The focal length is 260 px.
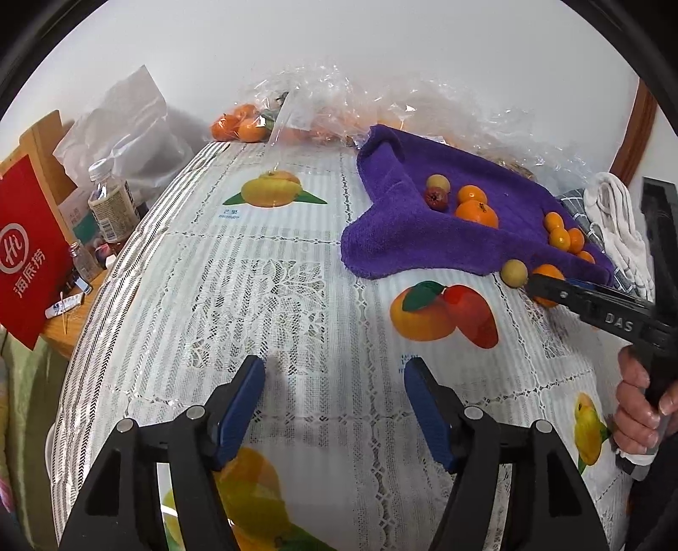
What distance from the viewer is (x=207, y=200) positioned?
0.198 metres

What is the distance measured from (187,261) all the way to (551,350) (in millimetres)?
281

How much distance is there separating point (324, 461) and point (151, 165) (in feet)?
1.447

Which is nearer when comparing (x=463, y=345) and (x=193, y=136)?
(x=463, y=345)

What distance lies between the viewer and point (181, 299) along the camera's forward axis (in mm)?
136

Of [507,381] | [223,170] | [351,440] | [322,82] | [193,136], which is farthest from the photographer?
[193,136]

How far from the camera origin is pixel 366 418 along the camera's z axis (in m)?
0.112

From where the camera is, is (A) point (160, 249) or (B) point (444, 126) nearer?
(A) point (160, 249)

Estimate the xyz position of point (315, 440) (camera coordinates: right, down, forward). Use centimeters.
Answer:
(-0.9, 6.5, 10.3)

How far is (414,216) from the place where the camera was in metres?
0.160

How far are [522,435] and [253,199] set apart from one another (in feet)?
0.767

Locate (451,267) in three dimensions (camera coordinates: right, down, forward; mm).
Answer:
(89, -20, 186)

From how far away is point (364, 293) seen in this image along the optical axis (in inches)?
6.25

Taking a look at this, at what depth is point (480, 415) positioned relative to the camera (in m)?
0.070

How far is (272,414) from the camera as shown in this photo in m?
0.108

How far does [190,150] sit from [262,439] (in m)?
0.477

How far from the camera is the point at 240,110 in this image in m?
0.275
